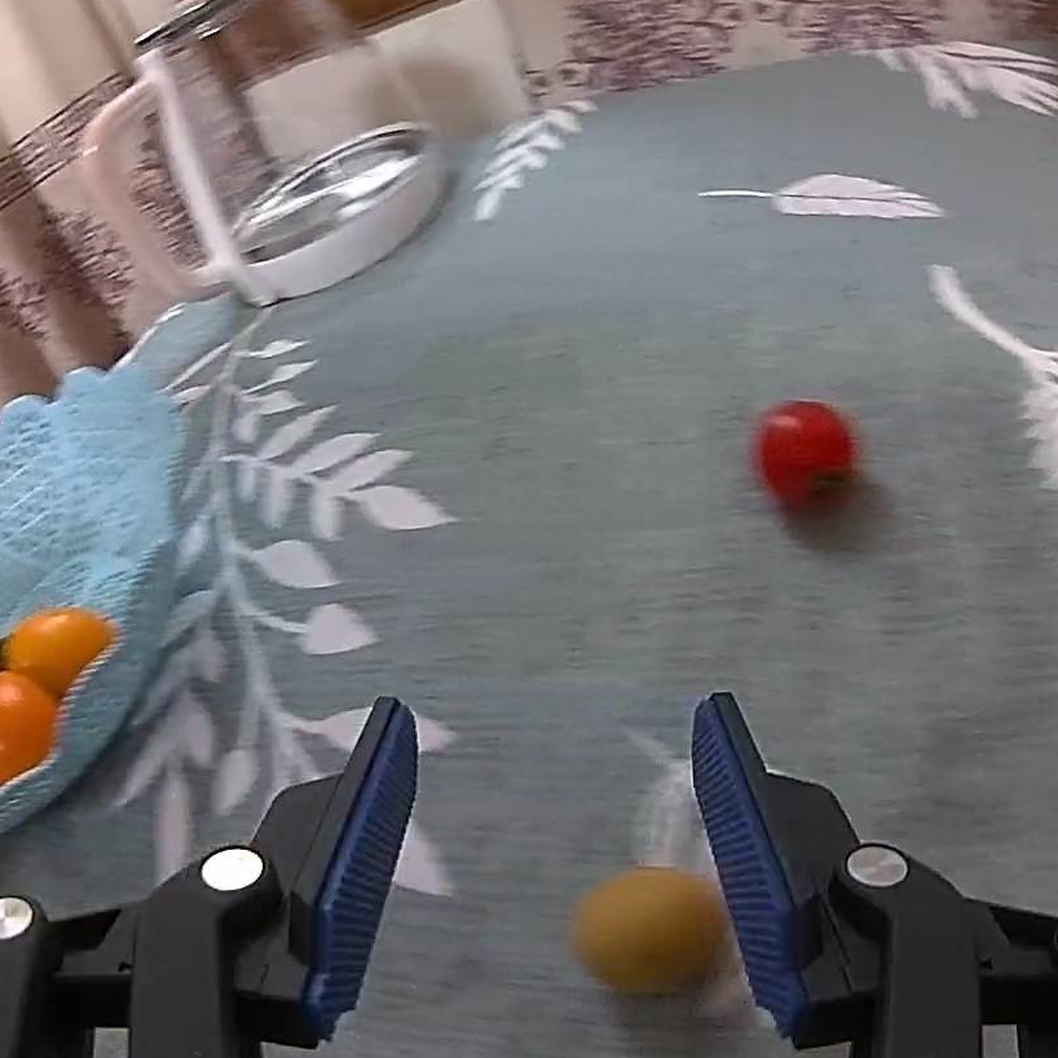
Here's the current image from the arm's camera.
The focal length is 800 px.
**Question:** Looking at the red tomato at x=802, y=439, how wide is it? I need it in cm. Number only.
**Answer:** 2.7

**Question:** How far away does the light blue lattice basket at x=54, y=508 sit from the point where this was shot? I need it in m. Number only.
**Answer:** 0.317

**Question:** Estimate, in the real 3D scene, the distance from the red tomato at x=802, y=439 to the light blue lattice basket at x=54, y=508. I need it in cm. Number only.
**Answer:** 31.8

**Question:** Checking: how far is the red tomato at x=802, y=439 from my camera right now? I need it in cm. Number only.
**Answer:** 19.8

